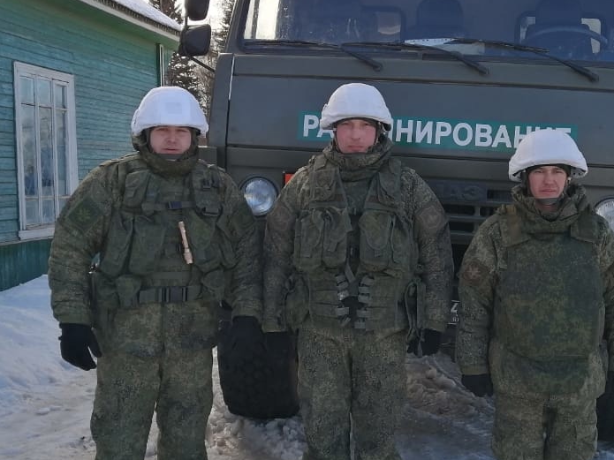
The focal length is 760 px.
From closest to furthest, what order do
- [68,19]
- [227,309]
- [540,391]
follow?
[540,391], [227,309], [68,19]

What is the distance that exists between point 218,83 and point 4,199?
6.05 meters

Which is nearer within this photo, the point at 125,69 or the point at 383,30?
the point at 383,30

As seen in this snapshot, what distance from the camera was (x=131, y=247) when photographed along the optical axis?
9.30 feet

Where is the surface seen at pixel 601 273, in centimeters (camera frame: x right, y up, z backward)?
(106, -16, -264)

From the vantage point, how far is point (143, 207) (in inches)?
112

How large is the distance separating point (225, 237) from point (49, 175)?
25.0 feet

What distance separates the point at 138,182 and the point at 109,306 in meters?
0.46

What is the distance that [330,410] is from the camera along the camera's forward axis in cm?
291

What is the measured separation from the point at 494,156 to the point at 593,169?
0.43 meters

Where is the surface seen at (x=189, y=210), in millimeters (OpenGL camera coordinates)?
(-436, 74, -2895)

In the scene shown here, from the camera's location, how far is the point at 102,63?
11.0 m

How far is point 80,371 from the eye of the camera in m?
5.90

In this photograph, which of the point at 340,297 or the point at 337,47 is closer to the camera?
the point at 340,297

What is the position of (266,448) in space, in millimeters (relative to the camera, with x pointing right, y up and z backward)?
(-207, -1137, -4015)

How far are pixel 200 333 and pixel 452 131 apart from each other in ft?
4.51

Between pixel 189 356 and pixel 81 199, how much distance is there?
703 mm

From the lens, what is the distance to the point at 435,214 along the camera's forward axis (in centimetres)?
286

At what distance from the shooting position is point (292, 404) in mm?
4190

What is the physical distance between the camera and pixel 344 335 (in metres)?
2.87

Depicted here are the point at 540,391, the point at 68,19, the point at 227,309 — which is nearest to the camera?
the point at 540,391

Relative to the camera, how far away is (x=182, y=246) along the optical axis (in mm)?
2882

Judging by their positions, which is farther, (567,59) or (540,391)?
(567,59)
